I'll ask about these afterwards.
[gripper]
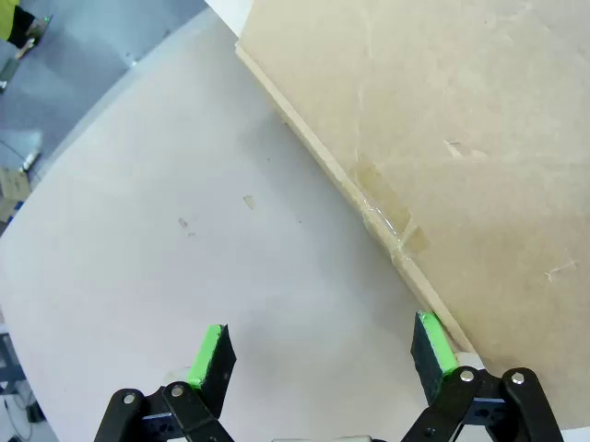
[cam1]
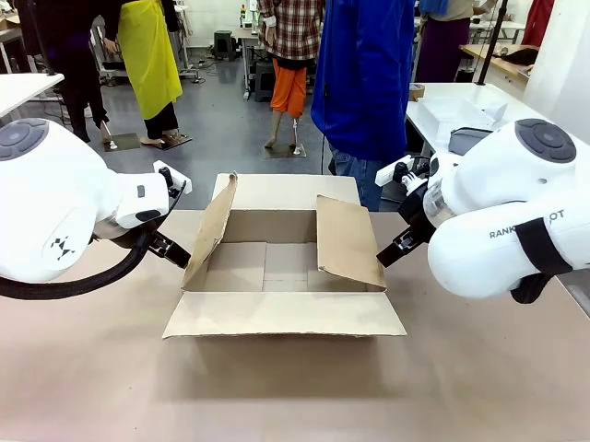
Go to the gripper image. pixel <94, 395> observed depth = 10.4in
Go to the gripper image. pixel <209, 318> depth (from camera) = 9.8in
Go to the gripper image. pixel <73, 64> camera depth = 54.1in
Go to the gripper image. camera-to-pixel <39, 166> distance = 55.2in
